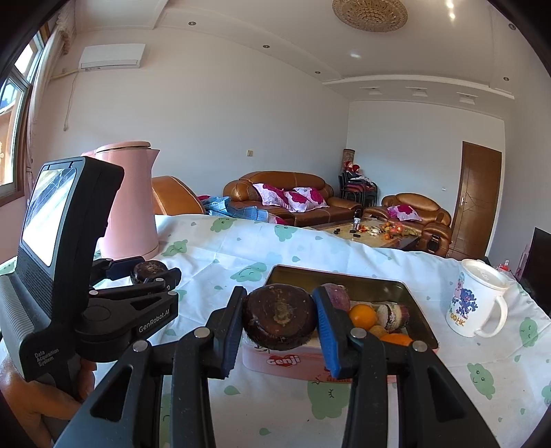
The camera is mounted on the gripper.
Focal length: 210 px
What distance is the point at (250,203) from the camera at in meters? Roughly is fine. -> 2.4m
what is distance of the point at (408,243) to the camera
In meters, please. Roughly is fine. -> 1.7m
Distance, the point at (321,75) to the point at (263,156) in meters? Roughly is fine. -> 2.1m
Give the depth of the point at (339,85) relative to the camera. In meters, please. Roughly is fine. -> 3.3m
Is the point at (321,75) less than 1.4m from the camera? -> No
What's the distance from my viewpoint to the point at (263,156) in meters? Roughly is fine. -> 3.0m
